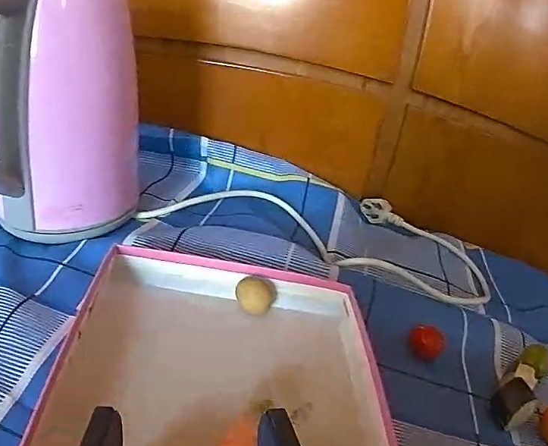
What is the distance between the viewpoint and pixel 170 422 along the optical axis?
24.0 centimetres

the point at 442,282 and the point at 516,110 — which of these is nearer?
the point at 442,282

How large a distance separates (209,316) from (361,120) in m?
0.321

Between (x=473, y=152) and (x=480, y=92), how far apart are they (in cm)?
7.5

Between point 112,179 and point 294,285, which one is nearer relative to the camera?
point 294,285

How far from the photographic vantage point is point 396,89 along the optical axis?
52.2 cm

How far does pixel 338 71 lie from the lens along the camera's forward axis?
52.2 centimetres

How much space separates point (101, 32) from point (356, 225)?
330mm

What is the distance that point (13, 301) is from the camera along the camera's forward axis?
29.4 centimetres

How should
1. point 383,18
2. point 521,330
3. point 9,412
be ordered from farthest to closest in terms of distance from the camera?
point 383,18 > point 521,330 > point 9,412

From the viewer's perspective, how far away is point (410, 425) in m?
0.288

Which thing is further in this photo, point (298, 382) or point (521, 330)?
point (521, 330)

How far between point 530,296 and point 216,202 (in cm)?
37.9

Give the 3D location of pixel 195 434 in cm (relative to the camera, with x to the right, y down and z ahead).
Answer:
(-4.1, 11.6, 23.7)

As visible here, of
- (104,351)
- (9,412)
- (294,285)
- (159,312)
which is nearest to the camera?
(9,412)

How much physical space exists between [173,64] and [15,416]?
1.430 feet

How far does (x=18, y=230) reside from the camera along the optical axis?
14.44 inches

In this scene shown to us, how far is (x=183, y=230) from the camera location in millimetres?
411

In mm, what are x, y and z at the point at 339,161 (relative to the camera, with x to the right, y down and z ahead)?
(80, -75, 561)

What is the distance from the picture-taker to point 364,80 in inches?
20.61

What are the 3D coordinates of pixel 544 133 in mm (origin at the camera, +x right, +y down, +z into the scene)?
(342, -122, 508)

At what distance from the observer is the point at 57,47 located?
0.307 metres

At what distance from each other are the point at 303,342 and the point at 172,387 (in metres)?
0.108
